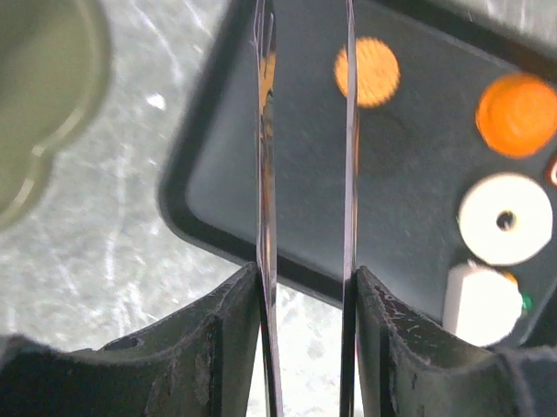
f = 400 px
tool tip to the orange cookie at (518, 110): 23 cm
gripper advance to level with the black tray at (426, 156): 16 cm
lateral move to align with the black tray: 9 cm to the right
